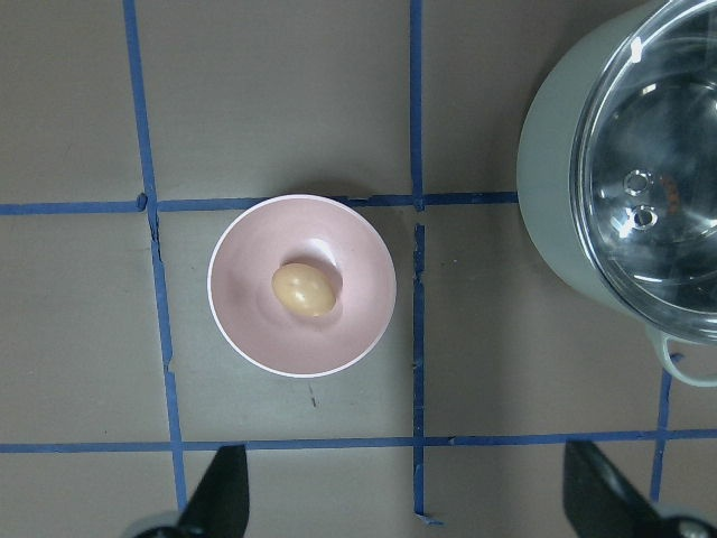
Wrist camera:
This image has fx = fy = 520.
Measured against the claw, the bowl near <251, 321> lies left.
Projected onto the approach axis, the distance from the fingertips to the bowl near <251, 321> comes to 11.3 inches.
